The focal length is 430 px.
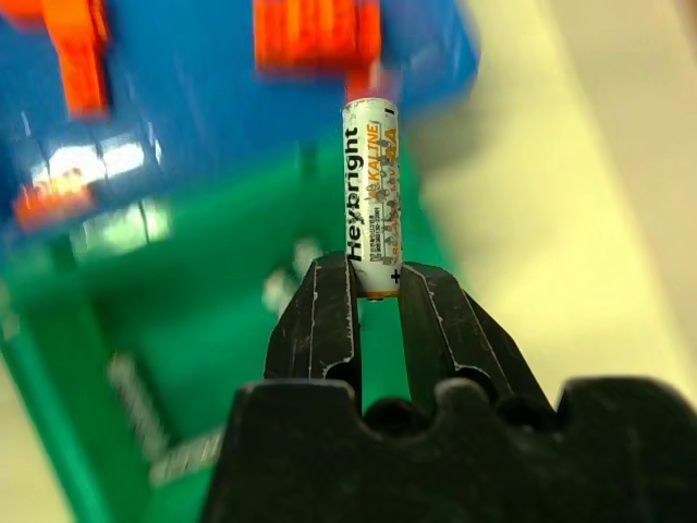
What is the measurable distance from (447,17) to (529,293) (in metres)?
0.146

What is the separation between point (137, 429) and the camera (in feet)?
0.641

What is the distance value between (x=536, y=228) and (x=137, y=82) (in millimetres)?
225

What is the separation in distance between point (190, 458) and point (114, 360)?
5.8 cm

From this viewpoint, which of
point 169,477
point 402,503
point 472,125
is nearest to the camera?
point 402,503

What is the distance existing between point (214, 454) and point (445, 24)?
22.4 cm

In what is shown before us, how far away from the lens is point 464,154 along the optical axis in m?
0.236

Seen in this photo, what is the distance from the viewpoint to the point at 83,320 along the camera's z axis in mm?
193

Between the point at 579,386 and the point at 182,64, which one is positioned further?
the point at 182,64

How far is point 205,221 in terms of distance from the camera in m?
0.157

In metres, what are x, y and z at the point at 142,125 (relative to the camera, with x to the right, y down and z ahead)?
(-0.101, -0.068, 0.213)

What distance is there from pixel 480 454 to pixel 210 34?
237 mm

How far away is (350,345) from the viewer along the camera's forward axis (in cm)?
6.5

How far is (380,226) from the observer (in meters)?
0.104

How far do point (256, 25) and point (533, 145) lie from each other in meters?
0.163

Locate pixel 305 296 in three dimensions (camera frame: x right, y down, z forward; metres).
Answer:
(-0.007, 0.007, 0.079)

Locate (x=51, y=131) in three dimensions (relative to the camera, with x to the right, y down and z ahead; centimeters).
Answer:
(-14.2, -6.3, 20.7)

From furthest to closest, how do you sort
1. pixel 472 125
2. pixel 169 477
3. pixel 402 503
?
pixel 472 125, pixel 169 477, pixel 402 503

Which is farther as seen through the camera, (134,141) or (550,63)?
(550,63)

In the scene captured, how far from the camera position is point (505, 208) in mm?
236

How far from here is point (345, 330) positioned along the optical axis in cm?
6.8

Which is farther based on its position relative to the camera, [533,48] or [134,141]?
[533,48]

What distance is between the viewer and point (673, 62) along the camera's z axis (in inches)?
10.60
